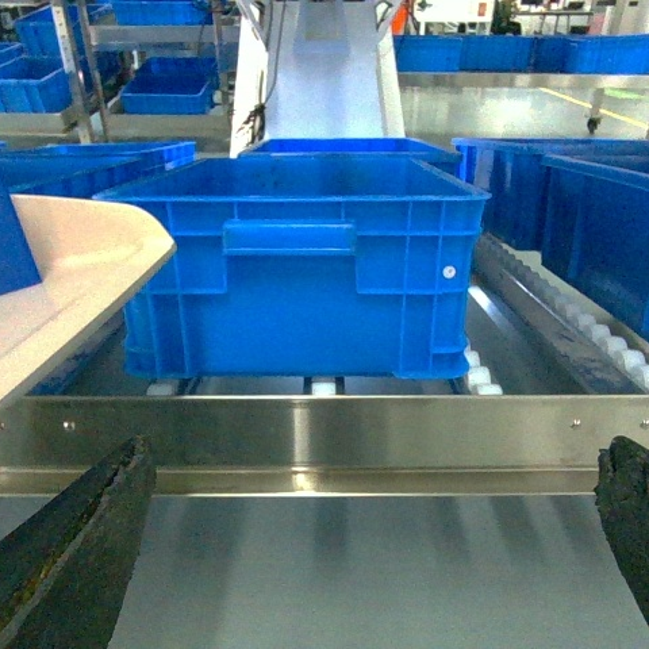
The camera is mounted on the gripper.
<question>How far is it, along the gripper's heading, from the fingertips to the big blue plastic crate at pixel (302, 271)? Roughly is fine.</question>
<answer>34 cm</answer>
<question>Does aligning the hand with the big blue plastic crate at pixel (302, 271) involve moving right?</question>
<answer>no</answer>
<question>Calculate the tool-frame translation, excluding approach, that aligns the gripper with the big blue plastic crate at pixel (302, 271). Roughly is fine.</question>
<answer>left by 3 cm, down by 11 cm</answer>
